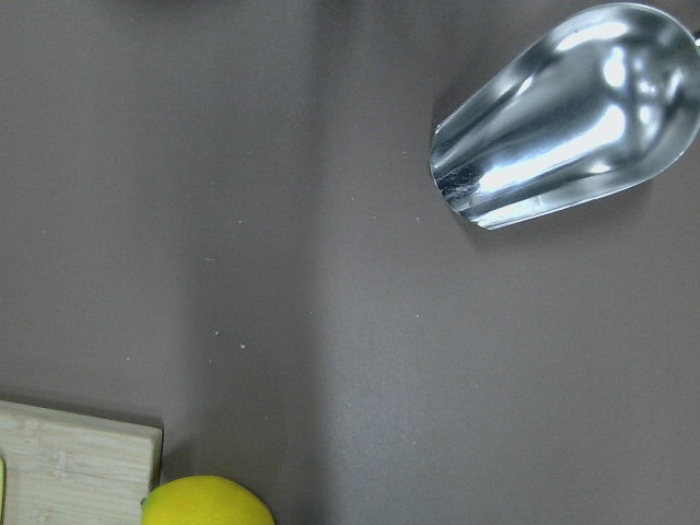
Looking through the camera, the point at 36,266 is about 343 mm away.
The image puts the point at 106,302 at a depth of 343 mm.
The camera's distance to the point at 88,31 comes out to 323 mm.
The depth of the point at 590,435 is 336 mm.
